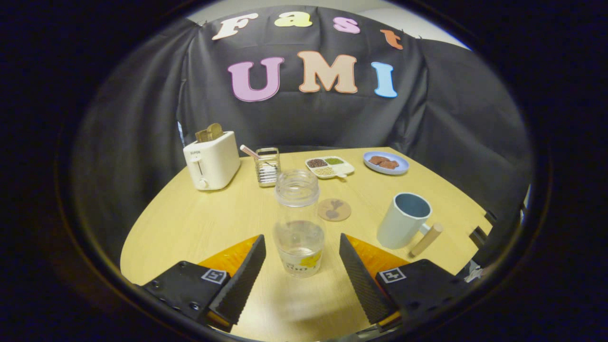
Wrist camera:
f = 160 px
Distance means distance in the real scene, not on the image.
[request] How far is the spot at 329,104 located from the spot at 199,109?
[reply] approx. 72.5 centimeters
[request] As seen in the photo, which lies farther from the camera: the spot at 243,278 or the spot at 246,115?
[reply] the spot at 246,115
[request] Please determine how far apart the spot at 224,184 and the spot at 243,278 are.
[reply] approx. 41.6 centimeters
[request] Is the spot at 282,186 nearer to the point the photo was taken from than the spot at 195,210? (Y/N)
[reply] Y
